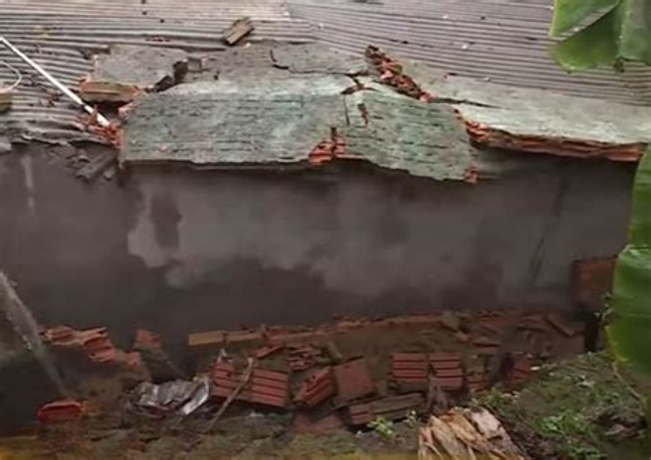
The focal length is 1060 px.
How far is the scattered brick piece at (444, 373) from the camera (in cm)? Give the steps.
Edges: (446, 351), (446, 390)
Physical size: about 22.3 cm
Apparent size = 390 - 351 = 39 px
Depth = focal length * physical size / apparent size = 1060 * 22.3 / 39 = 606.1 cm
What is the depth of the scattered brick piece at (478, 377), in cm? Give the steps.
Edges: (477, 357), (475, 391)
Physical size: about 19.6 cm
Apparent size = sqrt((477 - 475)^2 + (391 - 357)^2) = 34 px
Depth = focal length * physical size / apparent size = 1060 * 19.6 / 34 = 611.1 cm
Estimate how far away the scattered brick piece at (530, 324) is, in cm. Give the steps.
Edges: (518, 321), (548, 324)
Physical size: about 17.8 cm
Apparent size = sqrt((548 - 518)^2 + (324 - 321)^2) = 30 px
Depth = focal length * physical size / apparent size = 1060 * 17.8 / 30 = 628.9 cm
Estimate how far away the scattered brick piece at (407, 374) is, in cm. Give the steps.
Edges: (409, 352), (409, 391)
Physical size: about 22.6 cm
Apparent size = 391 - 352 = 39 px
Depth = focal length * physical size / apparent size = 1060 * 22.6 / 39 = 614.3 cm
